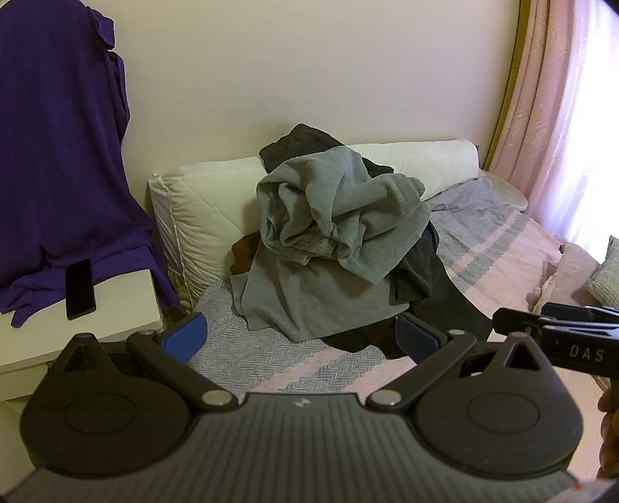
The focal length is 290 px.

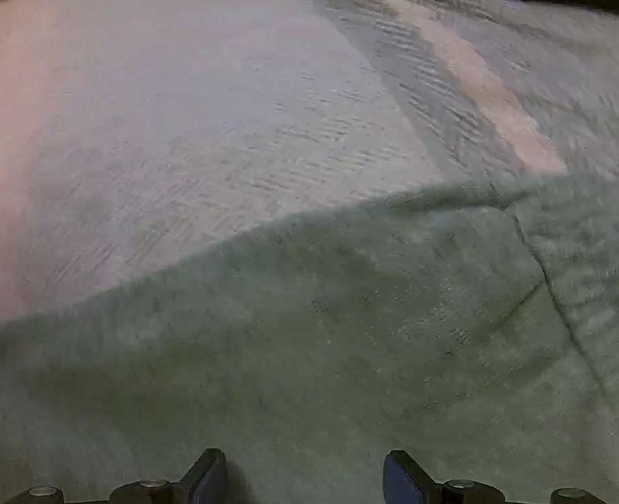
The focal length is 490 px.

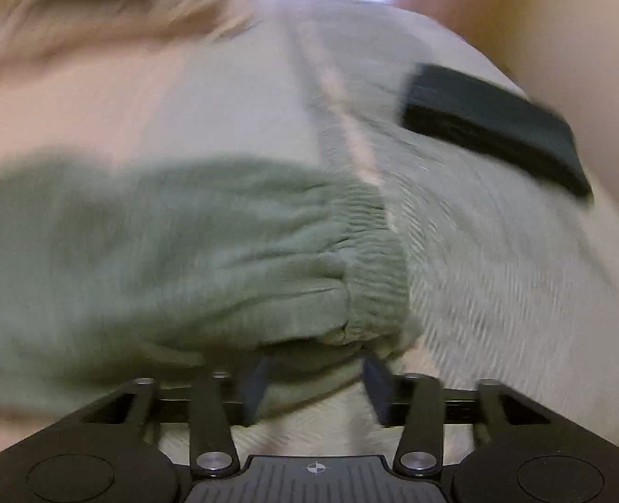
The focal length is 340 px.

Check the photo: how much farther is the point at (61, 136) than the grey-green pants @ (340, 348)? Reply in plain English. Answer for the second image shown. Close to 5.1in.
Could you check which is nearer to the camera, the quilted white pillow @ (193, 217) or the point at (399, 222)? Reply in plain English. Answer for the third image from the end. Going with the point at (399, 222).
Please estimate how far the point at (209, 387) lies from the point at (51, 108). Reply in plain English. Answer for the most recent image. Just about 23.6in.
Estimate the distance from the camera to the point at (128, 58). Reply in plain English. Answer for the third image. About 22.0in.
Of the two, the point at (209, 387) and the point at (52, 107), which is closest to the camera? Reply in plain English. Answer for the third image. The closer one is the point at (209, 387).
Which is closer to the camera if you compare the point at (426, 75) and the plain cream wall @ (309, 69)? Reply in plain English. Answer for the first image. The plain cream wall @ (309, 69) is closer to the camera.
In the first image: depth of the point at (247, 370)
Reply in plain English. The point at (247, 370) sits about 22.3in away.
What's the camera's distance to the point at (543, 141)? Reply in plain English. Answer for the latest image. Approximately 18.0in.
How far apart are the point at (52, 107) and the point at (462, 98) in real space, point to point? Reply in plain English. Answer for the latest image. The distance is about 27.0in.
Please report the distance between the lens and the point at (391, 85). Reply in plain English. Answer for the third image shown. About 22.1in.
